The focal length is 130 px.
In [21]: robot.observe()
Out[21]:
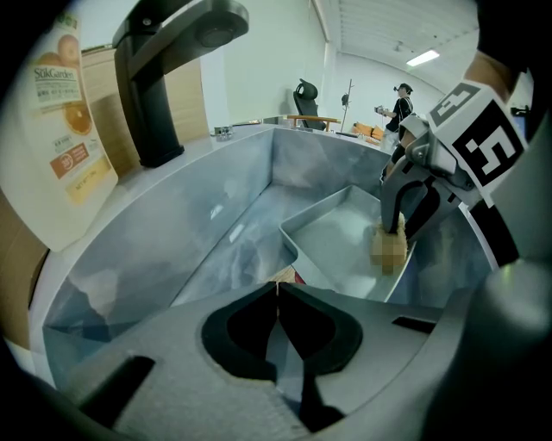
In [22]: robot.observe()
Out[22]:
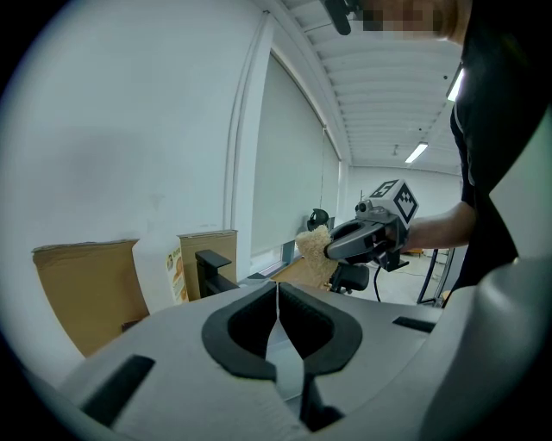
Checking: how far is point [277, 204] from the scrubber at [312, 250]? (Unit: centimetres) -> 92.2 centimeters
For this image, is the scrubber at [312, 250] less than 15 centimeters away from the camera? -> no
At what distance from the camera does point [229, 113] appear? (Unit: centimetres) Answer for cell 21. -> 53.4 centimeters
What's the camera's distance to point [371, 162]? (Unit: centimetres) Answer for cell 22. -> 358.9 centimeters
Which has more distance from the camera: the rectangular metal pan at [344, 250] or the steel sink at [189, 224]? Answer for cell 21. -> the rectangular metal pan
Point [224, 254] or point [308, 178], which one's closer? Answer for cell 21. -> point [224, 254]
